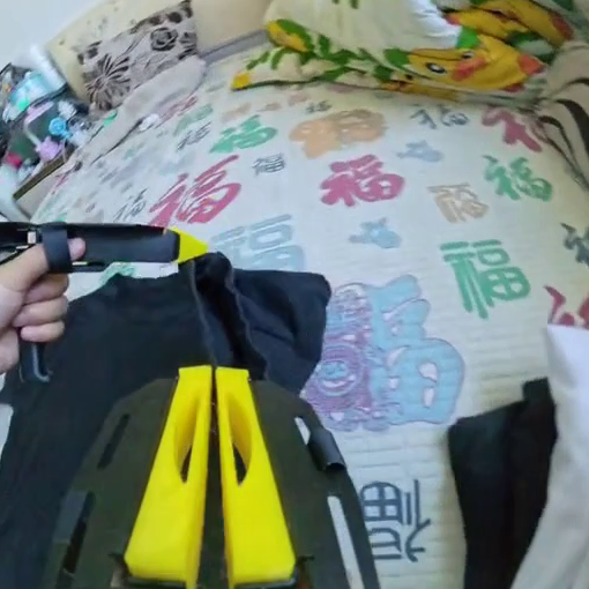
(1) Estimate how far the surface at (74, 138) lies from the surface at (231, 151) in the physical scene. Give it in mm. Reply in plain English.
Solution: Looks like 1091 mm.
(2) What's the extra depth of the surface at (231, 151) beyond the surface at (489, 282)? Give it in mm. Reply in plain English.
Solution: 285 mm behind.
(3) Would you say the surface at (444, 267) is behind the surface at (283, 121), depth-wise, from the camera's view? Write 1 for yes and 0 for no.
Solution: 0
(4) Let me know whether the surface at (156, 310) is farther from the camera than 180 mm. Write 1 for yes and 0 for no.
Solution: 1
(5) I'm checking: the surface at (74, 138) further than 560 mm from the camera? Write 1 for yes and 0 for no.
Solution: 1
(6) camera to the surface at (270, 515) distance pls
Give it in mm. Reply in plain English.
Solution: About 59 mm from the camera.
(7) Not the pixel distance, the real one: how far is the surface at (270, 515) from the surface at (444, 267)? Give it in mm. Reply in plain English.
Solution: Estimated: 309 mm.
